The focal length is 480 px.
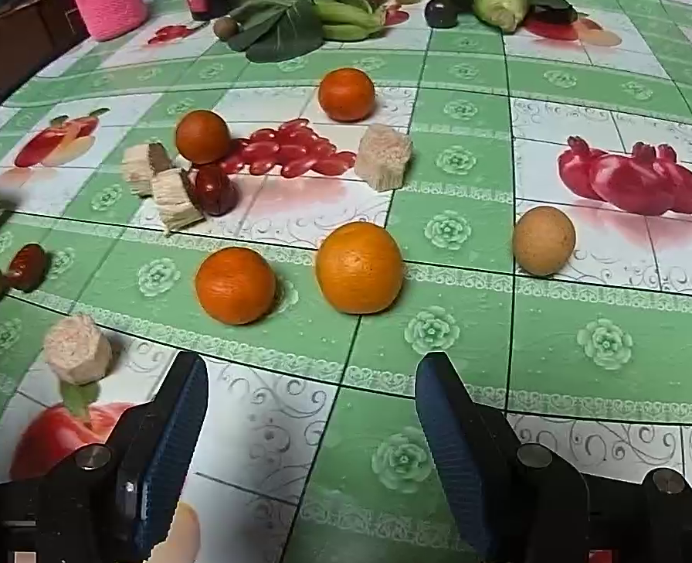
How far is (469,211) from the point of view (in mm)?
212

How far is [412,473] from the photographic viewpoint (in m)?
0.141

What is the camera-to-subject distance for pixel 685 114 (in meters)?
0.245

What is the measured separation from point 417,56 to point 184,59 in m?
0.204

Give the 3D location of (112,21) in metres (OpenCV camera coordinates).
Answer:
(-0.266, -0.298, 0.442)

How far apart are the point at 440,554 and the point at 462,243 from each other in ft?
0.413

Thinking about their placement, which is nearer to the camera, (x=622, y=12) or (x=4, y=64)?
(x=622, y=12)

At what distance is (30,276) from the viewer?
8.15 inches

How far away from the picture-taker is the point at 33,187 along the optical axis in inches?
10.87

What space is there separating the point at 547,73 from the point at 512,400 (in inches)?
9.35

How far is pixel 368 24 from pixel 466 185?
0.188 metres

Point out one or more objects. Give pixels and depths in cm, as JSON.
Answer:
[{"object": "brown round fruit", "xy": [544, 240], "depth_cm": 17.1}]

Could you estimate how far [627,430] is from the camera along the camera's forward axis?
138mm

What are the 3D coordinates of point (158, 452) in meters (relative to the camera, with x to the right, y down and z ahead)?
(-0.033, 0.031, 0.077)

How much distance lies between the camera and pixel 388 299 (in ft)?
0.569

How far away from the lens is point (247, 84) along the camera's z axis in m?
0.316

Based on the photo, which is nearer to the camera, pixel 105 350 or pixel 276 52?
pixel 105 350
